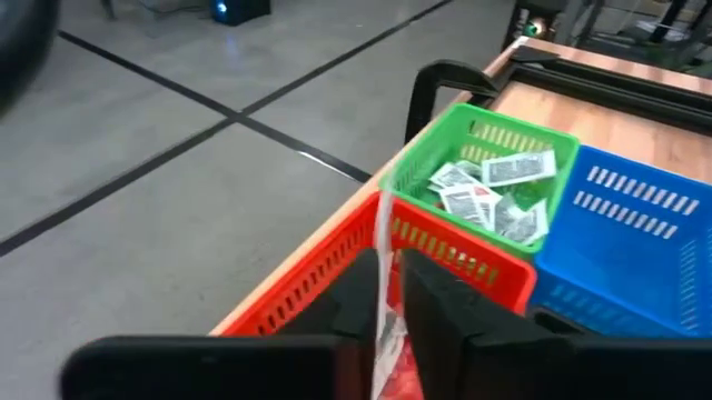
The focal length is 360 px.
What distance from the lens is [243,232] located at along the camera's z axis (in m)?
1.377

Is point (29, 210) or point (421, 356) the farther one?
point (29, 210)

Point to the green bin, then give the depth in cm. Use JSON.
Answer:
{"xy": [488, 190], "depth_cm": 31.7}

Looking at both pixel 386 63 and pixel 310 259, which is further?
pixel 386 63

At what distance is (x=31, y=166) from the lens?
5.310 feet

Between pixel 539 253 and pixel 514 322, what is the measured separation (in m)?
0.173

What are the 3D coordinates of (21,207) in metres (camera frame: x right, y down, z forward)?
(-1.354, 0.015, 1.434)

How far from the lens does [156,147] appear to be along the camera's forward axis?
5.709 feet

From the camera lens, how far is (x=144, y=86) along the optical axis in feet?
7.134

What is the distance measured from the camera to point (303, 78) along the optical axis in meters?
2.308

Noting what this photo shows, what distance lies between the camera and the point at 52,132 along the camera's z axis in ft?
5.922

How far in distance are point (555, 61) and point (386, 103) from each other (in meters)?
1.632

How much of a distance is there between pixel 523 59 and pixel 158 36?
9.961 feet

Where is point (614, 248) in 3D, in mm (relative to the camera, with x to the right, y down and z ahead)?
(210, 37, 292)

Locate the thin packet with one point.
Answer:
(383, 240)

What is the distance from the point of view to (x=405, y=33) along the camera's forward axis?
2.915 meters

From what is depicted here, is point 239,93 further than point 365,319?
Yes

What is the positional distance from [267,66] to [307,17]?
101.6cm

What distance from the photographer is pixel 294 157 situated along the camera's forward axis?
1715mm
